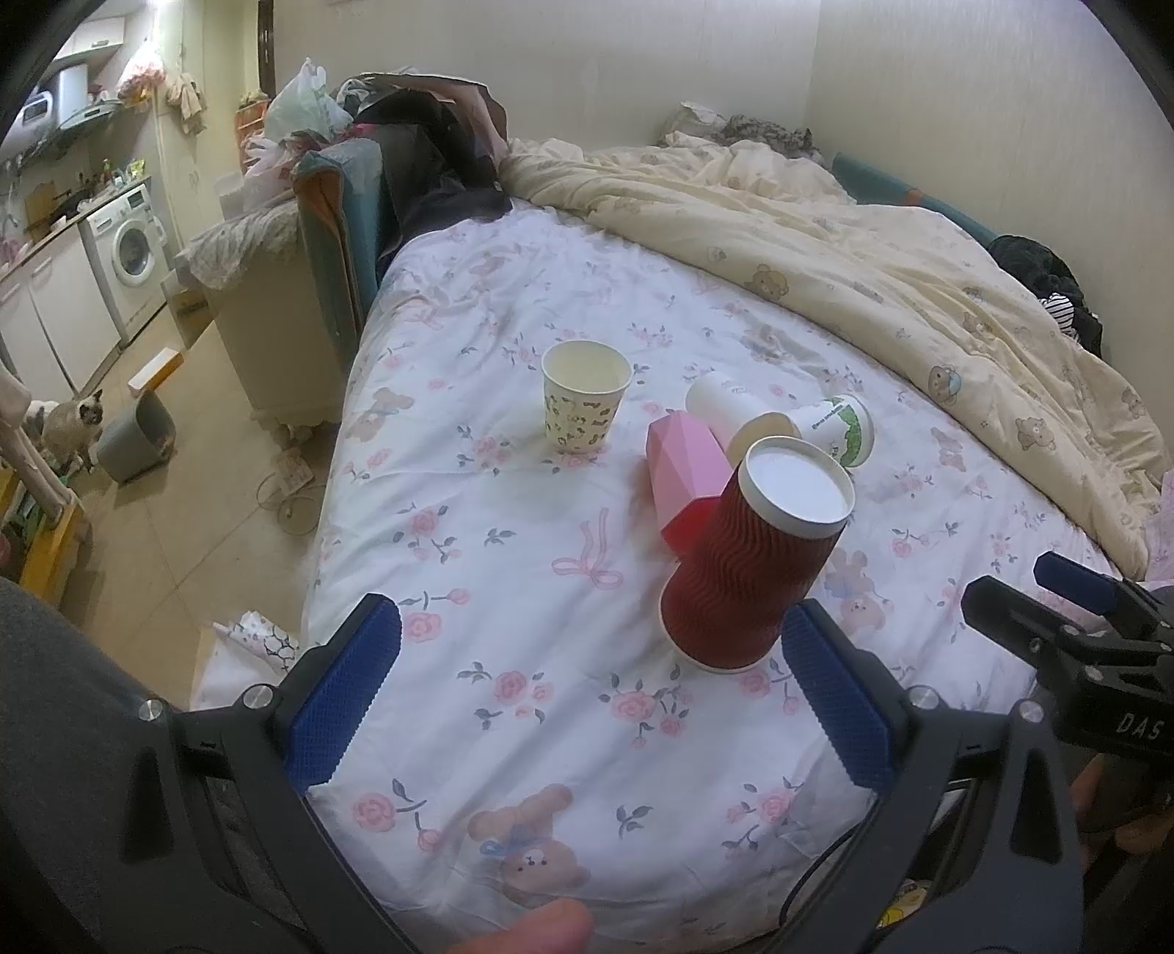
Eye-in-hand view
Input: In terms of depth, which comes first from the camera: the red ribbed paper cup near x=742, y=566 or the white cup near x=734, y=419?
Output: the red ribbed paper cup
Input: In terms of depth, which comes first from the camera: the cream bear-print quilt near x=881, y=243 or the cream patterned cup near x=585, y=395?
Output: the cream patterned cup
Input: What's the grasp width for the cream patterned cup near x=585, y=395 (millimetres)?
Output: around 60 mm
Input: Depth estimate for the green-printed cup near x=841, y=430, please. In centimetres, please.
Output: around 34.2 cm
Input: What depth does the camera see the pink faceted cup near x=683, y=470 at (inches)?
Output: around 11.7 in
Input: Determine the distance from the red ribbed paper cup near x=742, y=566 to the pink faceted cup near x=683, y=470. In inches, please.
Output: around 4.1 in
